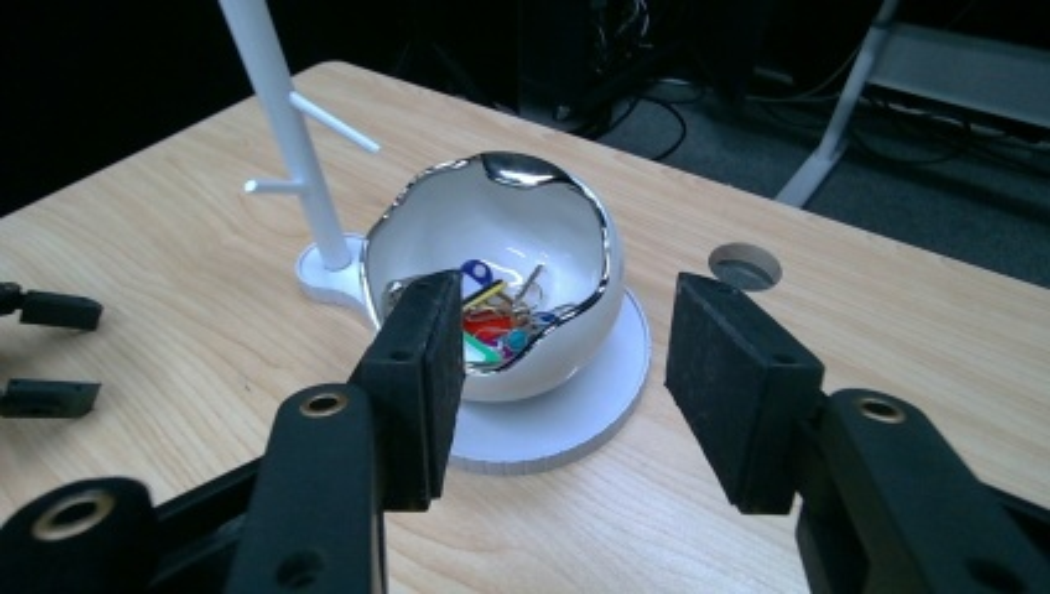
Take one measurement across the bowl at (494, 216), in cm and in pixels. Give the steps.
Real size ≈ 13.6 cm
Edges: (404, 191), (595, 350)
Apparent size = sqrt((595 - 404)^2 + (350 - 191)^2) = 249 px
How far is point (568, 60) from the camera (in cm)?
157.8
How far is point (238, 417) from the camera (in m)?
0.32
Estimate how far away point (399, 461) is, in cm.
7.6
